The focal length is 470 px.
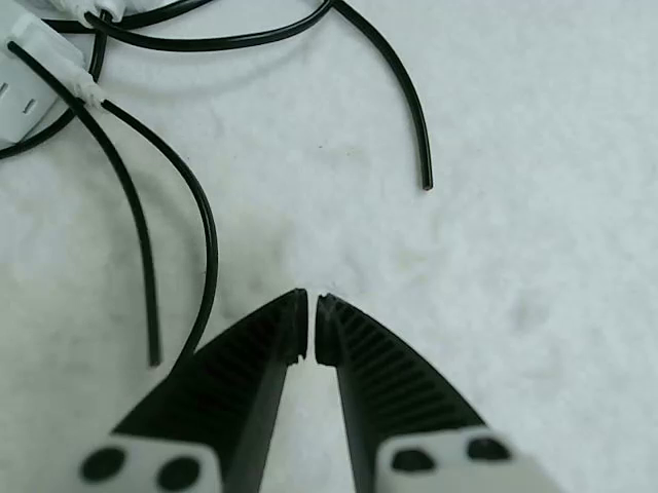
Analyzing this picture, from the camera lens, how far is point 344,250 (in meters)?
0.170

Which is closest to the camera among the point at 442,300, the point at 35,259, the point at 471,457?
the point at 471,457

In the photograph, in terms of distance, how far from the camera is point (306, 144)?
0.178 metres

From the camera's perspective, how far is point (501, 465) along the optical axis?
0.242 feet

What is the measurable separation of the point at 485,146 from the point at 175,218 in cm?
11.9

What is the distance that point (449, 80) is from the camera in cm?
17.6

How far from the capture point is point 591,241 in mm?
160

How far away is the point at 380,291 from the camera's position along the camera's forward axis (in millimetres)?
166

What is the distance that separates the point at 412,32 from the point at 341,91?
0.036 metres

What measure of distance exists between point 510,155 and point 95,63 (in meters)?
0.166

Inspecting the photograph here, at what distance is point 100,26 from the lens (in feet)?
0.561

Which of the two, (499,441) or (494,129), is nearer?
(499,441)

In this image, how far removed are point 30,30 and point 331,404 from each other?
0.534 feet

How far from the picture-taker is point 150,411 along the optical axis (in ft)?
0.283

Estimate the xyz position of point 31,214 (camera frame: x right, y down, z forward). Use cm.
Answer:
(-11.7, -1.0, 18.8)

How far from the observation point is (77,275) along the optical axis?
18.0 centimetres

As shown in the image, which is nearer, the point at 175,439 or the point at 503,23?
the point at 175,439

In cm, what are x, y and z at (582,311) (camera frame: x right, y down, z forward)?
(8.6, 2.4, 15.7)

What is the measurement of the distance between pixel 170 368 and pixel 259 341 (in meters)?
0.076

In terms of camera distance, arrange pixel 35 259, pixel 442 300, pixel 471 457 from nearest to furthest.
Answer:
pixel 471 457
pixel 442 300
pixel 35 259

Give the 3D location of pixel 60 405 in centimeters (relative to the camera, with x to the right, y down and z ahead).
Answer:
(-9.7, 6.1, 17.2)

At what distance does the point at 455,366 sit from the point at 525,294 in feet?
0.112
